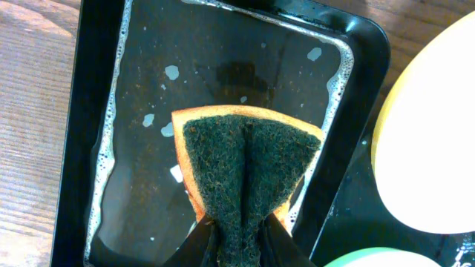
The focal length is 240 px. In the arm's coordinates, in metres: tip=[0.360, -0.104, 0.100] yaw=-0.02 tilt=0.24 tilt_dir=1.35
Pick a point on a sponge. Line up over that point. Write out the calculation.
Sponge: at (249, 163)
Spot straight below the gripper: (237, 219)
Error right in the image ~ 0.004 m
Error up in the image ~ 0.024 m
Image right, in the arm's axes = (cos(yaw), sin(yaw)) = (cos(-0.02), sin(-0.02)) = (1.000, -0.020)
Image up, in the arm's axes = (-sin(yaw), cos(yaw)) = (0.020, 1.000)
Move = error right * image right + error up * image up = 0.004 * (1.000, -0.020) + 0.024 * (0.020, 1.000) = (0.004, 0.024) m
New position = tip + move = (0.360, -0.104) + (0.004, 0.024) = (0.364, -0.080) m
Length of the move = sqrt(0.004**2 + 0.024**2) = 0.024 m
Lined up before the move (within 0.02 m)? 0.024 >= 0.02, so no
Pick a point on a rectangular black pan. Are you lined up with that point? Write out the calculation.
Rectangular black pan: at (149, 89)
Spot straight below the gripper: (237, 219)
Error right in the image ~ -0.064 m
Error up in the image ~ 0.047 m
Image right, in the arm's axes = (cos(yaw), sin(yaw)) = (cos(-0.02), sin(-0.02)) = (1.000, -0.020)
Image up, in the arm's axes = (-sin(yaw), cos(yaw)) = (0.020, 1.000)
Move = error right * image right + error up * image up = -0.064 * (1.000, -0.020) + 0.047 * (0.020, 1.000) = (-0.063, 0.048) m
New position = tip + move = (0.360, -0.104) + (-0.063, 0.048) = (0.297, -0.056) m
Length of the move = sqrt((-0.063)**2 + 0.048**2) = 0.079 m
Lined up (within 0.02 m)? 0.079 >= 0.02, so no
